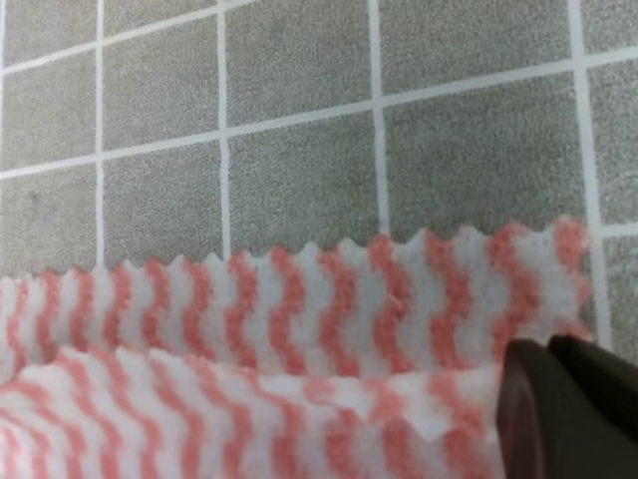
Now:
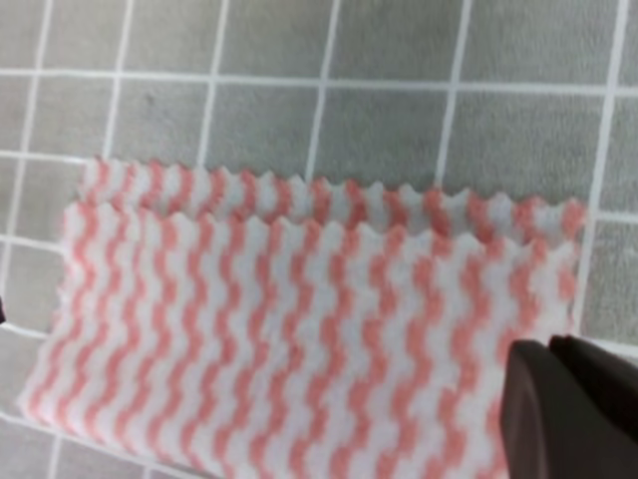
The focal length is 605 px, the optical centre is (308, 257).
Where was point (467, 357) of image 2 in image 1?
[470, 461]
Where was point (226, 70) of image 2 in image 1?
[112, 143]
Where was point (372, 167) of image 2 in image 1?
[299, 224]
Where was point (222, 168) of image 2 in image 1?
[125, 262]
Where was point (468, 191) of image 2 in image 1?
[423, 232]
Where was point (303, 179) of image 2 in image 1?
[220, 256]
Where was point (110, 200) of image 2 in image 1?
[4, 328]
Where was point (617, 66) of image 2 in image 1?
[581, 29]
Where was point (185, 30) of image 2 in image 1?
[61, 108]
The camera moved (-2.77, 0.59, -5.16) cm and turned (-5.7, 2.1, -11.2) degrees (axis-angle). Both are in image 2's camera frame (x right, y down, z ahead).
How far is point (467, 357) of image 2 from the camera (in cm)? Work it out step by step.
Match in image 1: (470, 461)
Lens distortion: small
Corrected for the turn = (470, 461) rotated by (5.7, -2.1, 11.2) degrees = (407, 419)
Shift in y = 419 - 357 = 62 px
Pixels from centre = 419 - 257 = 162 px
Depth = (focal length * move down - pixels from centre * move ahead) / shift = (605 * 0.59 - 162 * (-5.16)) / 62 = (356.95 - (-835.92)) / 62 = 1192.87 / 62 = 19.2 cm
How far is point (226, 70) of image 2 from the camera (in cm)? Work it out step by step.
Match in image 1: (112, 143)
Lens distortion: small
Corrected for the turn = (112, 143) rotated by (5.7, -2.1, 11.2) degrees = (115, 38)
Shift in x = 115 - 226 = -111 px
Pixels from centre = 115 - 308 = -193 px
Depth = (focal length * move right - pixels from centre * move ahead) / shift = (605 * (-2.77) - (-193) * (-5.16)) / (-111) = (-1675.85 - 995.88) / (-111) = -2671.73 / (-111) = 24.1 cm
